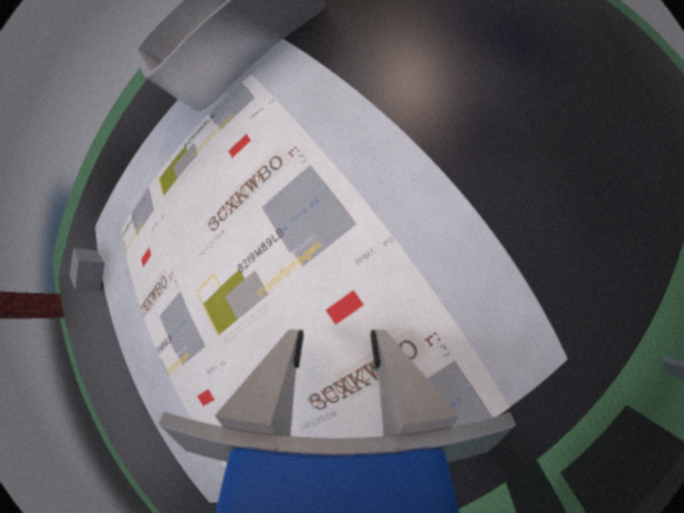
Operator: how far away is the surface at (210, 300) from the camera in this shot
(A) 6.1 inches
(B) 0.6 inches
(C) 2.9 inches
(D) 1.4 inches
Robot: (A) 6.1 inches
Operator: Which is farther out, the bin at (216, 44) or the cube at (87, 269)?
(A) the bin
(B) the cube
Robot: (B) the cube
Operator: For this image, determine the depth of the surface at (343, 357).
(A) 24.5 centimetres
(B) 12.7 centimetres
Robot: (B) 12.7 centimetres
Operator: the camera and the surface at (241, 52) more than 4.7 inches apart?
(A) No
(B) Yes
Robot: (B) Yes
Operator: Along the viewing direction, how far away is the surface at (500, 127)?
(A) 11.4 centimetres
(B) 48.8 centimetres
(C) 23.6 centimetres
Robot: (A) 11.4 centimetres
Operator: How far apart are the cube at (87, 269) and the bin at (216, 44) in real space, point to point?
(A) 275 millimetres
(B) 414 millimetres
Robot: (A) 275 millimetres
